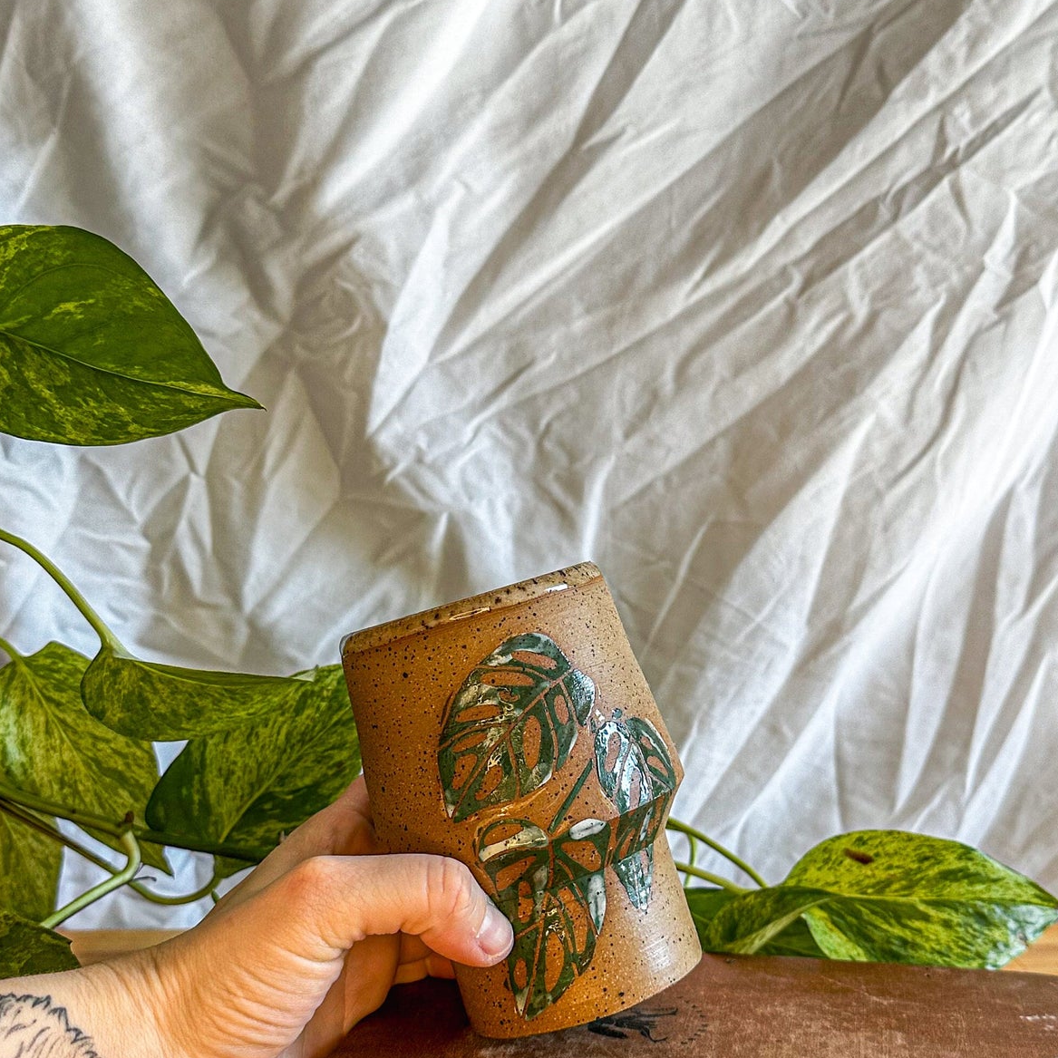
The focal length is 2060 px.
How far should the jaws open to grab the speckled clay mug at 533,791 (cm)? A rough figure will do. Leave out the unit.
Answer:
8
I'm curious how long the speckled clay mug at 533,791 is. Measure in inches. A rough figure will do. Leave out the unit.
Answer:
4
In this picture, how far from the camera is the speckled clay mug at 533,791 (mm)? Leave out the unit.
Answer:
517
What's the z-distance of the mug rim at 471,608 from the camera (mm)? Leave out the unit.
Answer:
519
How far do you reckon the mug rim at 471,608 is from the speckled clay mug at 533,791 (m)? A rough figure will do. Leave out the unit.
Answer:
0.05
